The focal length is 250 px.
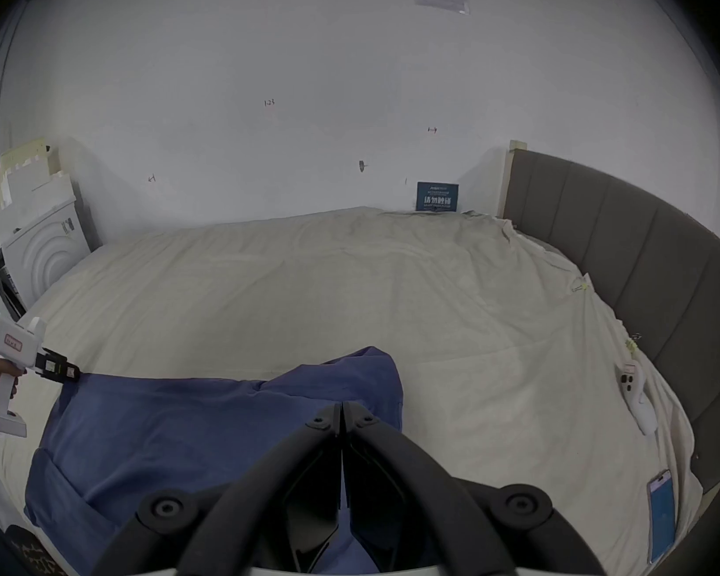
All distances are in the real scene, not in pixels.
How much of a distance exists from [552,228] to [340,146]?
0.773 meters

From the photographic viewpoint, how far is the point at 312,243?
66.2cm

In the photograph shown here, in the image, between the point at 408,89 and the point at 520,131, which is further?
the point at 520,131

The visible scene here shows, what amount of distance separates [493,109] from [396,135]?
0.432 m

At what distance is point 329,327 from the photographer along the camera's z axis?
395mm

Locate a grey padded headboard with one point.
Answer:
(654, 277)

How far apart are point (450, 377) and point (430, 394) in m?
0.041

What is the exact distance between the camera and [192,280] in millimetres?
519

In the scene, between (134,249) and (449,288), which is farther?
(134,249)

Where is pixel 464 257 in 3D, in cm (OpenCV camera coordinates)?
(25.6, -7.5, 57.5)

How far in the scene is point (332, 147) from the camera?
0.844 meters

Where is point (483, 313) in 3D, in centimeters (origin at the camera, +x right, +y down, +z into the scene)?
(21.9, 4.4, 40.9)

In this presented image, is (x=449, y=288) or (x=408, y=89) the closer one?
(x=449, y=288)

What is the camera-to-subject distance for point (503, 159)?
85.5cm

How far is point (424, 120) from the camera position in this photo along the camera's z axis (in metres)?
0.790

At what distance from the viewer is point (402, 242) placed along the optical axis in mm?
651

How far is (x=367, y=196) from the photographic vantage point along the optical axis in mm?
955

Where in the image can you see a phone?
[661,520]

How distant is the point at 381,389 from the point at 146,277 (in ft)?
2.299
